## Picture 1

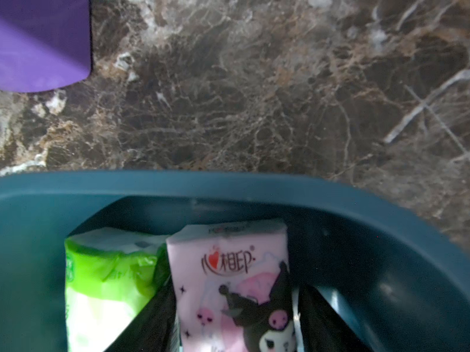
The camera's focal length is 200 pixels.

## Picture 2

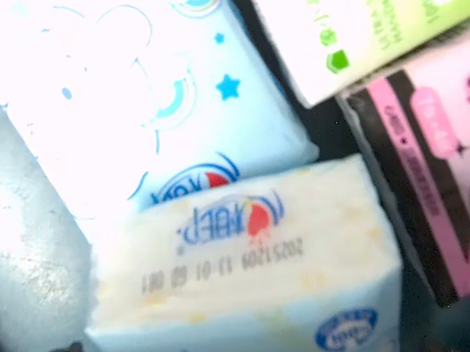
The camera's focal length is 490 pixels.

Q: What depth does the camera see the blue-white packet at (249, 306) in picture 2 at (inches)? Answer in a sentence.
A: From the lens, the blue-white packet at (249, 306) in picture 2 is about 3.3 inches away.
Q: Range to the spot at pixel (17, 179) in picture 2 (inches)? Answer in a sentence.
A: The camera sees the spot at pixel (17, 179) in picture 2 at a depth of 5.4 inches.
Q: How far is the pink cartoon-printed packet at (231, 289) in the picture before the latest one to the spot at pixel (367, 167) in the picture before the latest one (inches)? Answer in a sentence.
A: The pink cartoon-printed packet at (231, 289) in the picture before the latest one and the spot at pixel (367, 167) in the picture before the latest one are 3.3 inches apart.
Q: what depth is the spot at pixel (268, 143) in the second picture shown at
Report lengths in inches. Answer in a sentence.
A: The distance between the lens and the spot at pixel (268, 143) in the second picture shown is 4.1 inches.
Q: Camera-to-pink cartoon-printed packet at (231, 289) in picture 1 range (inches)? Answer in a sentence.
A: As far as I can tell, the pink cartoon-printed packet at (231, 289) in picture 1 is 2.8 inches from the camera.
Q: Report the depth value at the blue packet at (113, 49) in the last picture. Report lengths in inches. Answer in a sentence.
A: In camera coordinates, the blue packet at (113, 49) in the last picture has a depth of 3.9 inches.
